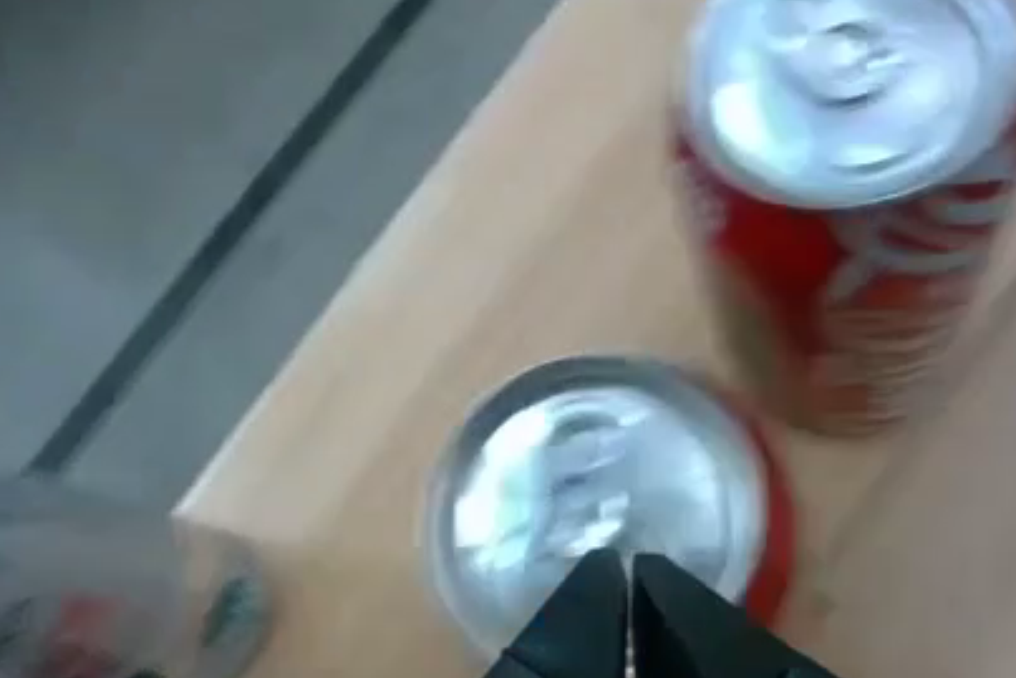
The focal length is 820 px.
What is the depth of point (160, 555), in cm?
23.3
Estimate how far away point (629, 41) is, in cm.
30.4
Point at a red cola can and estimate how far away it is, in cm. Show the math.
Position in the image: (855, 91)
Opposite edges: (689, 209), (1009, 209)
Size in pixels = 1009 - 689 = 320 px
Actual size ≈ 5.4 cm
Distance from the camera = focal length * actual size / size in pixels = 820 * 5.4 / 320 = 13.8 cm
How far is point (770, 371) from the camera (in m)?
0.198
